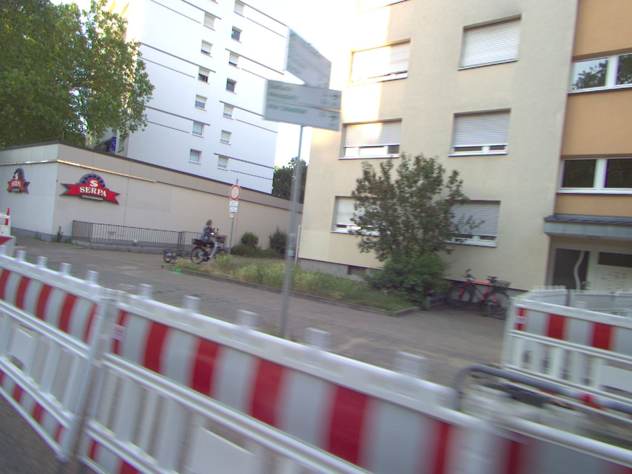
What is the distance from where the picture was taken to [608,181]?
1325 cm

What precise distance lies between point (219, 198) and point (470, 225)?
1728cm

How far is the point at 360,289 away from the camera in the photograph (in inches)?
450

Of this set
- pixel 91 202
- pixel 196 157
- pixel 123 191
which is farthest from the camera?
pixel 196 157

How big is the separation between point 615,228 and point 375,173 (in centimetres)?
624

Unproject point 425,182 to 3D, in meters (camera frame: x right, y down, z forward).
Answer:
(3.69, -1.78, 13.29)

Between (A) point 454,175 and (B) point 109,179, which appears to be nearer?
(A) point 454,175

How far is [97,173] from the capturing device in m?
19.0

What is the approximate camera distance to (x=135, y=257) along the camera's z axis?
55.1 feet

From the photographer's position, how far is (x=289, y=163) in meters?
63.6

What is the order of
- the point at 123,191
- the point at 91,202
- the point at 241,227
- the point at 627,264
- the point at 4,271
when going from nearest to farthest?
1. the point at 4,271
2. the point at 627,264
3. the point at 91,202
4. the point at 123,191
5. the point at 241,227

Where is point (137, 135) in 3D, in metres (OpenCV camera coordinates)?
(-17.09, -9.37, 37.38)

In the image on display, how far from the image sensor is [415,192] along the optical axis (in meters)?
12.2

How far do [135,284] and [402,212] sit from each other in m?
7.85

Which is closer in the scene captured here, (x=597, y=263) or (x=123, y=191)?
(x=597, y=263)

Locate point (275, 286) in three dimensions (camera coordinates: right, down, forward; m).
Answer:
(-1.13, 1.32, 10.83)

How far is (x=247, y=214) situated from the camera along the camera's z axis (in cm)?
2757

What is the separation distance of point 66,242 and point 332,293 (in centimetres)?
1427

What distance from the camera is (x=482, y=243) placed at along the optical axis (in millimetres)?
12438

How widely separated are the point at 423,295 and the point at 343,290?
7.15ft

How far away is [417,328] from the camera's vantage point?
26.3 feet

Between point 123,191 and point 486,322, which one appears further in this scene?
point 123,191

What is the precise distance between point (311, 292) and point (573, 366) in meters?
5.88
